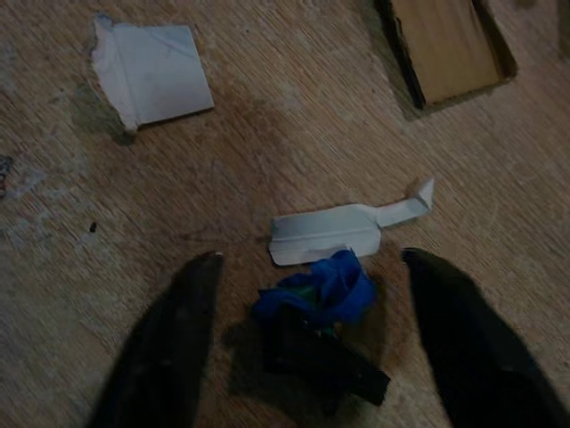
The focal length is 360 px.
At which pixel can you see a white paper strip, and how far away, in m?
(339, 230), 0.120 m

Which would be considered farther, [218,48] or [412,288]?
[218,48]

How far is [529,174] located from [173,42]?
0.457 feet

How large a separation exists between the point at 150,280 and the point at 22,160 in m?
0.056

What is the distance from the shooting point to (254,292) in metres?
0.117

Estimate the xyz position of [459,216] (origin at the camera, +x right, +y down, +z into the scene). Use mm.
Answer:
(63, 2, 130)

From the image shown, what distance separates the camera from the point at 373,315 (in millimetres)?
121

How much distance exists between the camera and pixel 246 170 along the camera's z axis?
123mm

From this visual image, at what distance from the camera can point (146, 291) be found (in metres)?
0.113

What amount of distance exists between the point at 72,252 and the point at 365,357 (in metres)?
0.099

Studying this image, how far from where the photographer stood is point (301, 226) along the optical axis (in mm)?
120

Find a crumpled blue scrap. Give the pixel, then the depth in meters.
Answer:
(322, 286), 0.104 meters

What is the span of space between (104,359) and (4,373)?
0.028 meters

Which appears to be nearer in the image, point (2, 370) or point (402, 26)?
point (2, 370)

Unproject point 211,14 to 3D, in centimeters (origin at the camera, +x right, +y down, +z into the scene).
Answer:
(-2.7, -7.1, 13.0)

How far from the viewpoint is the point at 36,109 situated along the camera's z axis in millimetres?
117

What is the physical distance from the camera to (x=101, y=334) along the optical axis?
109mm

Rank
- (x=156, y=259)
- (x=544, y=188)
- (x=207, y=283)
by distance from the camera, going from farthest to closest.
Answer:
1. (x=544, y=188)
2. (x=156, y=259)
3. (x=207, y=283)

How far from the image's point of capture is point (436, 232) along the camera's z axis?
0.128 meters
